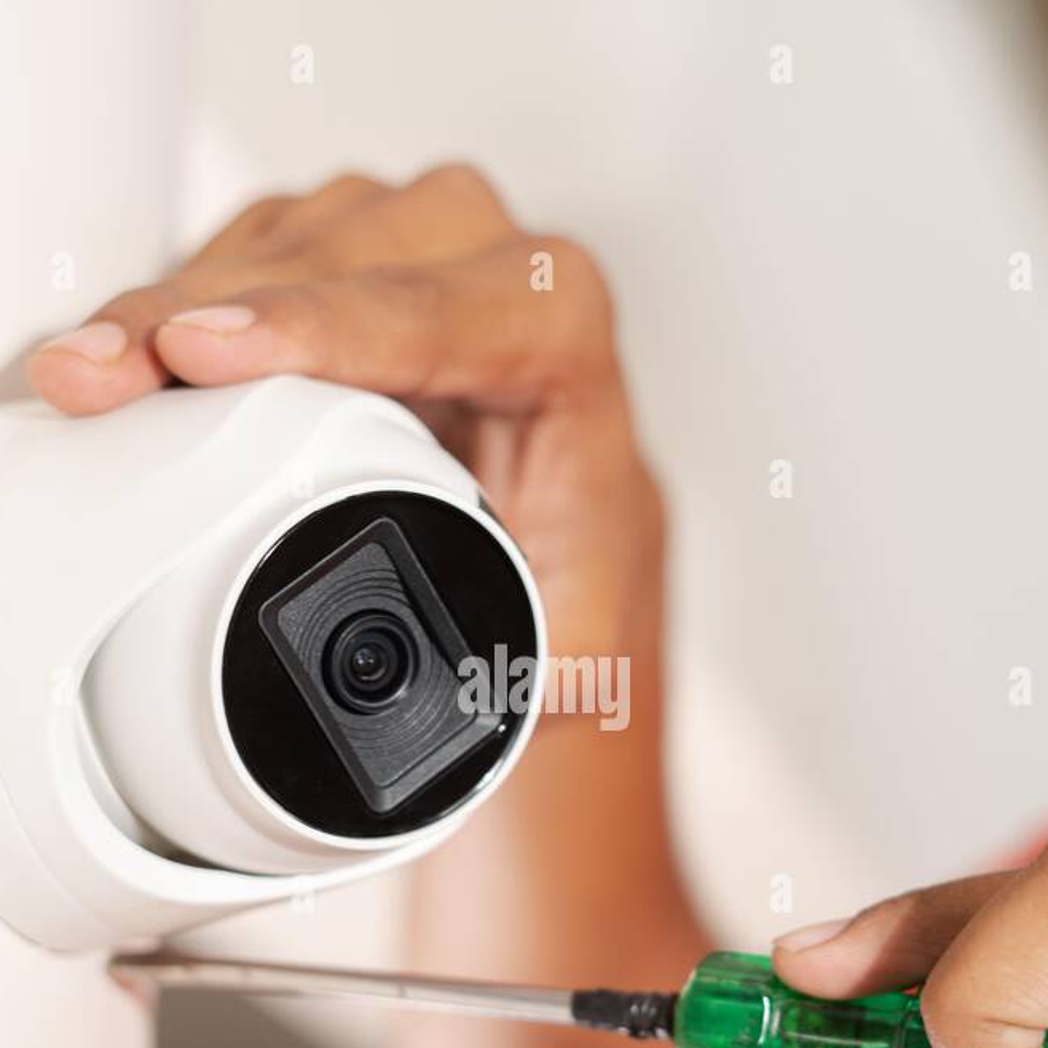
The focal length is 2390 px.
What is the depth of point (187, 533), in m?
0.38
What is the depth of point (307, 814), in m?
0.39
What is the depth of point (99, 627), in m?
0.39
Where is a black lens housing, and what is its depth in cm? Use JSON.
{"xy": [375, 662], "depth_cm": 39.8}
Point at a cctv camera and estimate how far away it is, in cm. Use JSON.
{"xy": [203, 650], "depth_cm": 38.0}
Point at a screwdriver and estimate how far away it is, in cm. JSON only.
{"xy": [717, 1020], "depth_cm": 42.6}
